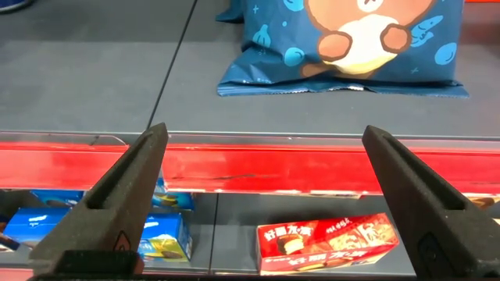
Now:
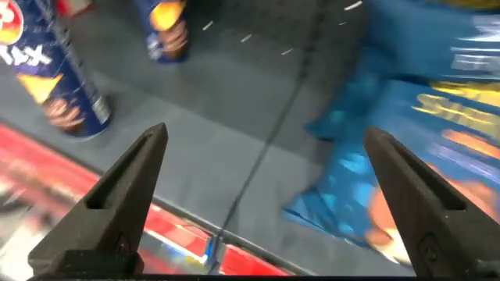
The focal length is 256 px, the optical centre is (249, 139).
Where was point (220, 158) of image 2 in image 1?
[123, 70]
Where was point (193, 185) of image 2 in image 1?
[94, 104]
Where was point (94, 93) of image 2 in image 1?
out of view
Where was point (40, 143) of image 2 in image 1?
out of view
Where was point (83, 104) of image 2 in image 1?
out of view
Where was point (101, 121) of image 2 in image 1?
out of view
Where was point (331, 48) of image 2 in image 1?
out of view
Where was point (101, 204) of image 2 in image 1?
on the gripper
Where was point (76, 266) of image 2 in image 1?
on the gripper
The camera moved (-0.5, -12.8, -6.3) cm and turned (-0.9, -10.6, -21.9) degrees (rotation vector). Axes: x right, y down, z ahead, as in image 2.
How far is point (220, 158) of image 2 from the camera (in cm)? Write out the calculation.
Same point in image 1: (123, 70)
Lens distortion: small
Without the rotation = (123, 70) rotated by (0.9, 10.6, 21.9) degrees = (209, 39)
Shift in y = 39 - 158 = -119 px
Pixels from centre = 39 - 139 = -100 px
Depth = (focal length · move down - pixels from centre · move ahead) / shift = (256 · (-12.8) - (-100) · (-6.3)) / (-119) = (-3276.8 - 630) / (-119) = -3906.8 / (-119) = 32.8 cm
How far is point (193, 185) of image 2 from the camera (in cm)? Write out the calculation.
Same point in image 1: (94, 104)
Lens distortion: small
Without the rotation = (94, 104) rotated by (0.9, 10.6, 21.9) degrees = (174, 60)
Shift in y = 60 - 185 = -125 px
Pixels from centre = 60 - 139 = -79 px
Depth = (focal length · move down - pixels from centre · move ahead) / shift = (256 · (-12.8) - (-79) · (-6.3)) / (-125) = (-3276.8 - 497.7) / (-125) = -3774.5 / (-125) = 30.2 cm
